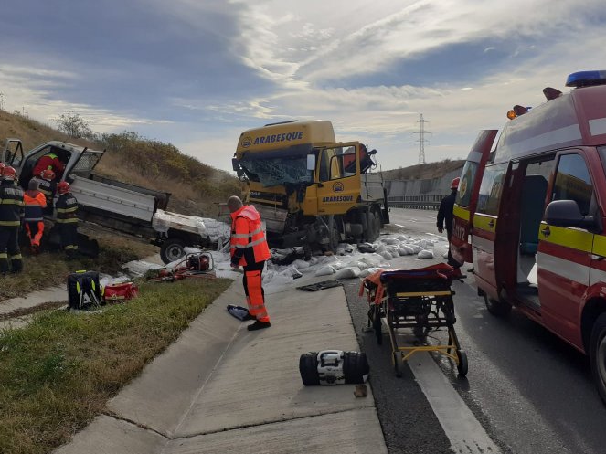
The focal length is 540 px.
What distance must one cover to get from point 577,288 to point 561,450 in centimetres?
135

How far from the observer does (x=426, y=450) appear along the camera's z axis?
3.46 meters

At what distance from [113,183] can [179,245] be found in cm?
234

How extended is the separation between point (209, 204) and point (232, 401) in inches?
993

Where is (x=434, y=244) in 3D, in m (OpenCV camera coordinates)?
(3.36, 0.45, 14.07)

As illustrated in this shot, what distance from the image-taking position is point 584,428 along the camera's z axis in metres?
3.77

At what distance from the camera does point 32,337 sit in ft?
18.2

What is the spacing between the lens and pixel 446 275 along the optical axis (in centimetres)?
503

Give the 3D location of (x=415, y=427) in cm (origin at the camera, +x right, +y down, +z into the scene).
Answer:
(77, 139, 379)

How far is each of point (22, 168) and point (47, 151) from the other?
0.70m

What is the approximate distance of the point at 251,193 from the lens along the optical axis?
45.5 feet

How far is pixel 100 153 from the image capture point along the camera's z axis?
523 inches

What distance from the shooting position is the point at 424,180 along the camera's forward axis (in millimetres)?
48016

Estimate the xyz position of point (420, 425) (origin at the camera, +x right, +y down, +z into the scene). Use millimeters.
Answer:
(822, 1386, 3834)

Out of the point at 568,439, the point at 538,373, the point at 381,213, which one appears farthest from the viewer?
the point at 381,213

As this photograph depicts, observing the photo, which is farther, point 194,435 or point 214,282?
point 214,282

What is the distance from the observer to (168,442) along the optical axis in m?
4.08

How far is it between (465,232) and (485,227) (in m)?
1.40

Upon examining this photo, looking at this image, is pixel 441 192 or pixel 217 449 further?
pixel 441 192

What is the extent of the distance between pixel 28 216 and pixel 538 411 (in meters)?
10.3

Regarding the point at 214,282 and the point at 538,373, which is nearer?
the point at 538,373

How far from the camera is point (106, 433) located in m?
3.77

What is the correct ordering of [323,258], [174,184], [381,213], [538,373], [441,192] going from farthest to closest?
[441,192]
[174,184]
[381,213]
[323,258]
[538,373]
